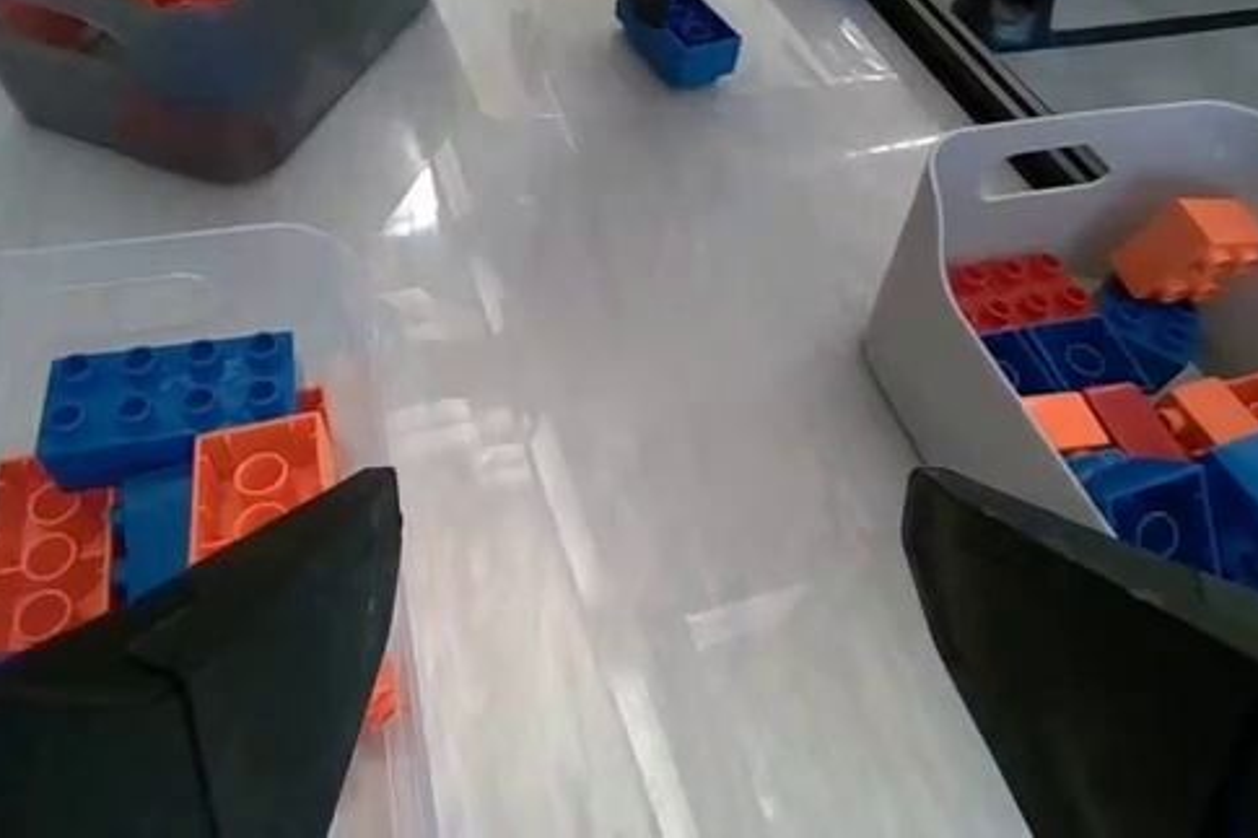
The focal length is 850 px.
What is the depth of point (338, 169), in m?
0.36
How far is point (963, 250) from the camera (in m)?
0.30
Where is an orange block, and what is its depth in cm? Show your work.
Location: (1202, 242)
Edge pixels: (1165, 214), (1216, 289)
Apparent size = sqrt((1216 - 1165)^2 + (289 - 214)^2) = 91 px
Actual size ≈ 3.2 cm
Distance = focal length * actual size / apparent size = 850 * 3.2 / 91 = 29.9 cm
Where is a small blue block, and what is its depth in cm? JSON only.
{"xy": [154, 499], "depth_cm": 21.5}
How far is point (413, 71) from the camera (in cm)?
40.5
